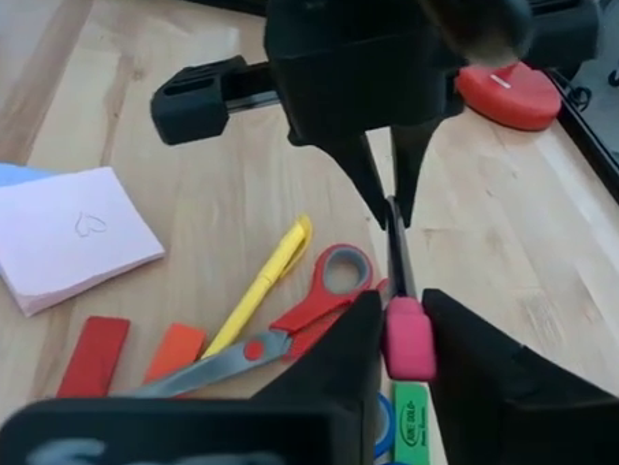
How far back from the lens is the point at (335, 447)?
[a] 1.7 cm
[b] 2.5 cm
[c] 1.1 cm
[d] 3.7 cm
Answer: d
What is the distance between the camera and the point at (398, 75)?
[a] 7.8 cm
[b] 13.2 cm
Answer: b
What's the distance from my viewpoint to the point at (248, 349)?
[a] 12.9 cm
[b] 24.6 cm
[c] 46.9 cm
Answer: b
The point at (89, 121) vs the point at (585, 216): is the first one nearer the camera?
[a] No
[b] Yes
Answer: b
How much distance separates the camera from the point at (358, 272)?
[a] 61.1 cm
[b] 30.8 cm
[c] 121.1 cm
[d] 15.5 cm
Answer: b
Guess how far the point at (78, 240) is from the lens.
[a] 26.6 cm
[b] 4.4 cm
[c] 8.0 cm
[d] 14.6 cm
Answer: a
